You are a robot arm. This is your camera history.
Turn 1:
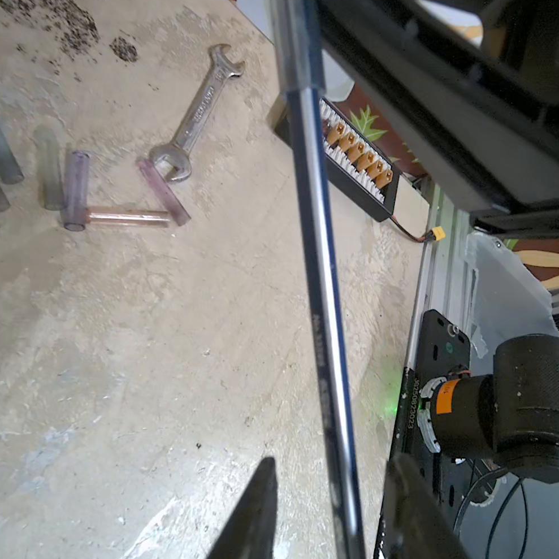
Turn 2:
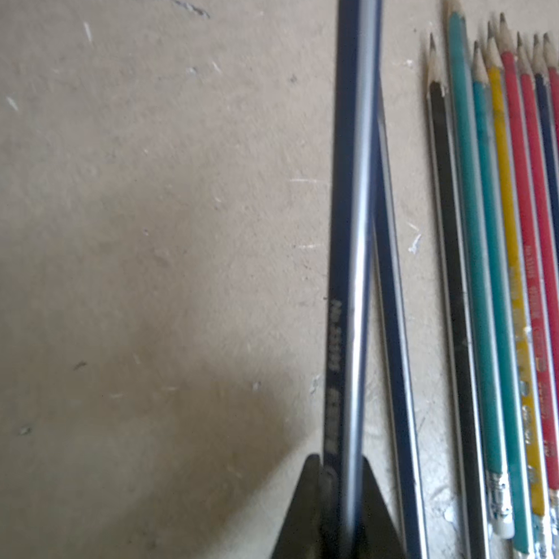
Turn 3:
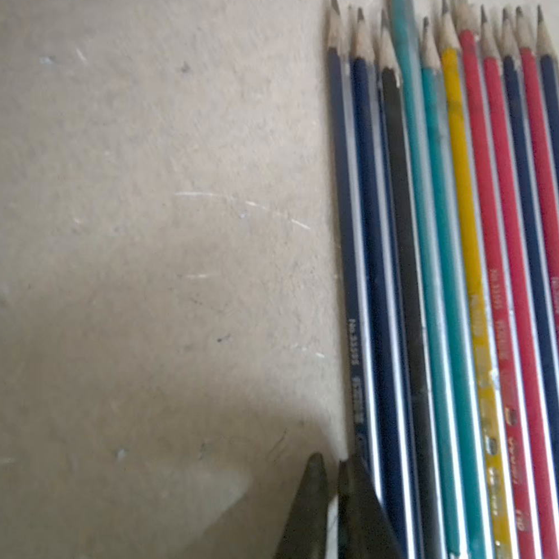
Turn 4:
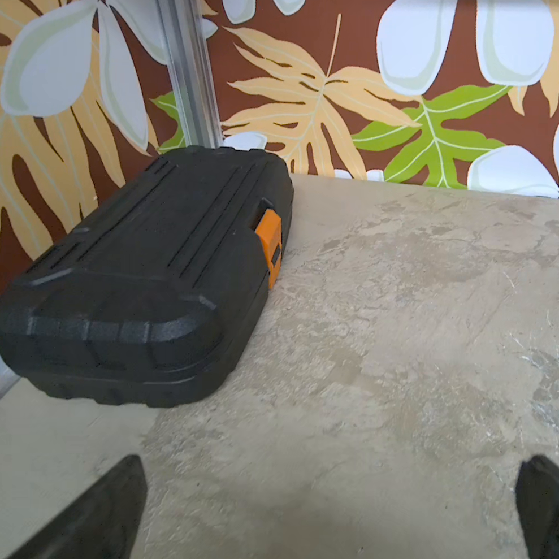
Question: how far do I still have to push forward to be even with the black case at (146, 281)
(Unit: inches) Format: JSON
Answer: {"estimate_in": 5.4}

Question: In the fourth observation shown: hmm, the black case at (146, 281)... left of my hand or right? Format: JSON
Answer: {"estimate": "left"}

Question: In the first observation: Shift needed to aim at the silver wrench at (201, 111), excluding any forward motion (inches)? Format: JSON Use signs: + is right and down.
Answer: {"right_in": -4.2, "down_in": -2.1}

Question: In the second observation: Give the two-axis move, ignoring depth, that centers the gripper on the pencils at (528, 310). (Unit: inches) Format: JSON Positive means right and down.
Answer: {"right_in": 2.8, "down_in": -0.4}

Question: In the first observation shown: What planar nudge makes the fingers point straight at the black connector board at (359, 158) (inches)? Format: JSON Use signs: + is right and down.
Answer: {"right_in": 1.0, "down_in": -0.1}

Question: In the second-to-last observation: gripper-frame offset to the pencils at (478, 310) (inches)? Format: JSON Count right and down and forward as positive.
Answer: {"right_in": 1.7, "down_in": -1.0, "forward_in": 1.3}

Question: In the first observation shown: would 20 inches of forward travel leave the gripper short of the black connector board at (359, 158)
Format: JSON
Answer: {"estimate": false}

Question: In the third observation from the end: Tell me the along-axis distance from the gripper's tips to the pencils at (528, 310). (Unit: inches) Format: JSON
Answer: {"estimate_in": 2.2}

